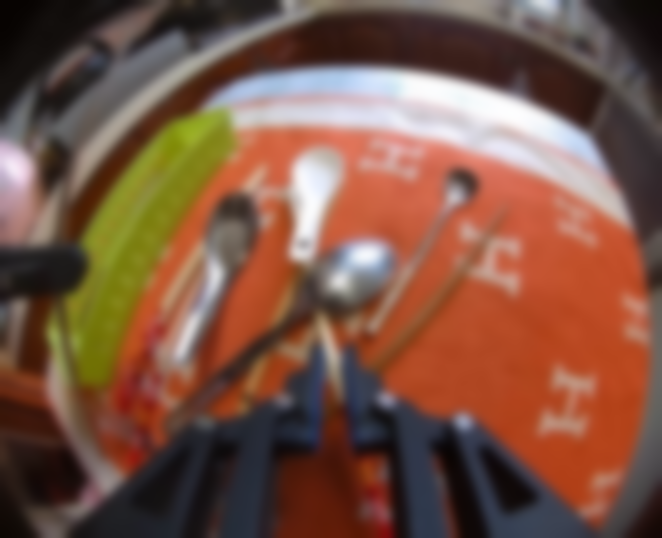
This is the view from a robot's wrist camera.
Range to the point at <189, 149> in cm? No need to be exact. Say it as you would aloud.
seventeen centimetres

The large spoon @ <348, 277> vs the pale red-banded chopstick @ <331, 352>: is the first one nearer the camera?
no

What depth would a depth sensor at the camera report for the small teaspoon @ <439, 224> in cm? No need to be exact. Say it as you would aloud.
fifteen centimetres

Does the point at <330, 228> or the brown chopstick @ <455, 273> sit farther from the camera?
the point at <330, 228>

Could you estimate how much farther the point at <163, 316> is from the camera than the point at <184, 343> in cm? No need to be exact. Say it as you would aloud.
four centimetres

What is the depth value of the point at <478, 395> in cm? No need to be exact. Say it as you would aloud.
eleven centimetres

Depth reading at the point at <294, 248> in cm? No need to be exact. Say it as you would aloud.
thirteen centimetres

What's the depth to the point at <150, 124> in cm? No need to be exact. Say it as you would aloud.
thirty-one centimetres

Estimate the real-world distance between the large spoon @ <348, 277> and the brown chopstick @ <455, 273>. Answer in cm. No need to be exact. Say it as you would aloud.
six centimetres

